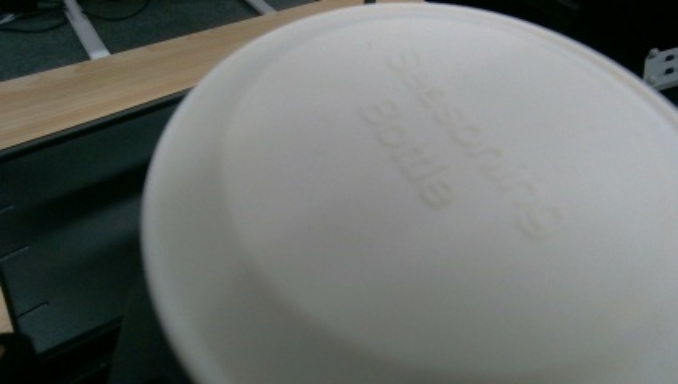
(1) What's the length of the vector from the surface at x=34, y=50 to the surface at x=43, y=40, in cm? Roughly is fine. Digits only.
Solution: 7
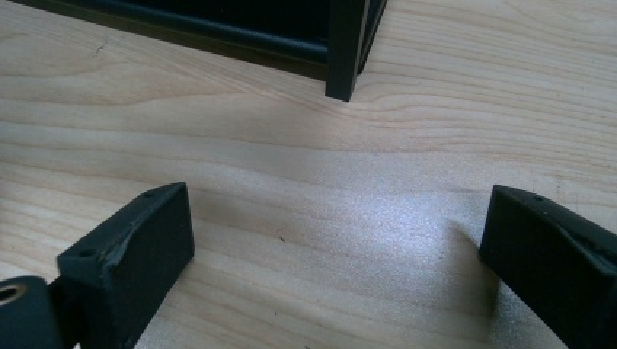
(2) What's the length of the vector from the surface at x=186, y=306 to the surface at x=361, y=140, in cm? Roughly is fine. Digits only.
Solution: 9
